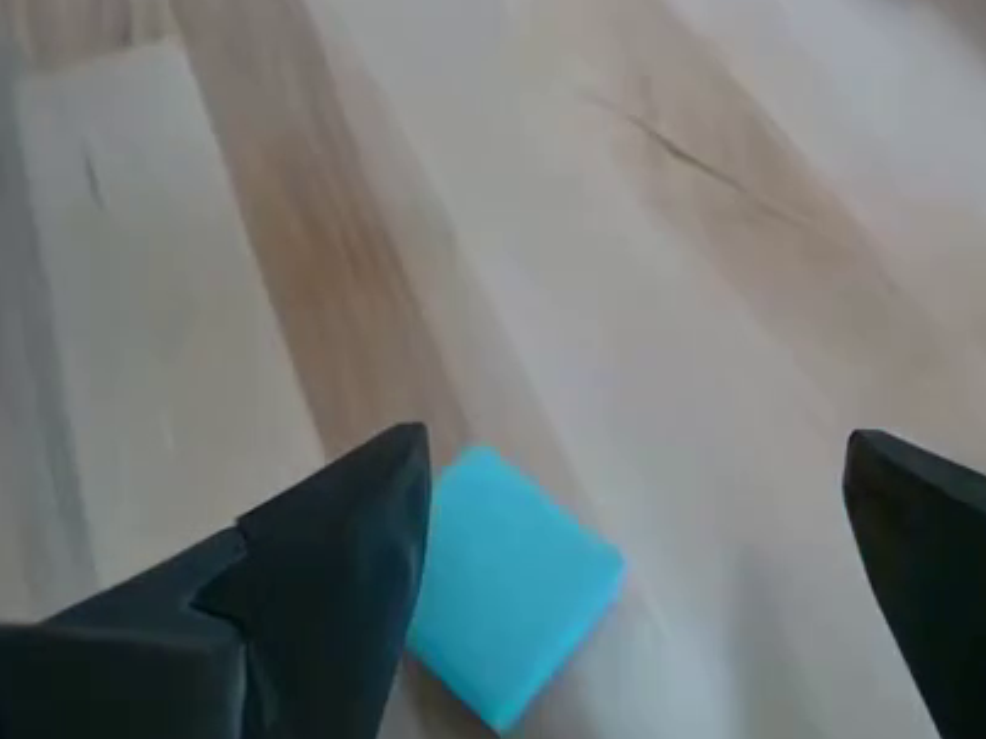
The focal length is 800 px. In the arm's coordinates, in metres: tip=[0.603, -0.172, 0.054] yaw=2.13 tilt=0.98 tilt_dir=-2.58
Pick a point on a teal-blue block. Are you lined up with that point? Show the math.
Teal-blue block: pixel (518, 589)
Where the gripper would land if it went straight down: (628, 565)
Gap right in the picture ≈ -0.019 m
Gap up in the picture ≈ -0.009 m
Picture right, in the arm's axes = (cos(yaw), sin(yaw)) = (cos(2.13), sin(2.13)) = (-0.531, 0.848)
Picture up, in the arm's axes = (-sin(yaw), cos(yaw)) = (-0.848, -0.531)
Move = gap right × picture right + gap up × picture up = -0.019 × (-0.531, 0.848) + (-0.009) × (-0.848, -0.531) = (0.018, -0.011) m
Target = tip + move = (0.603, -0.172) + (0.018, -0.011) = (0.621, -0.183) m
Length of the move = √(0.018² + (-0.011)²) = 0.021 m
Lined up (within 0.02 m)? 0.021 ≥ 0.02, so no
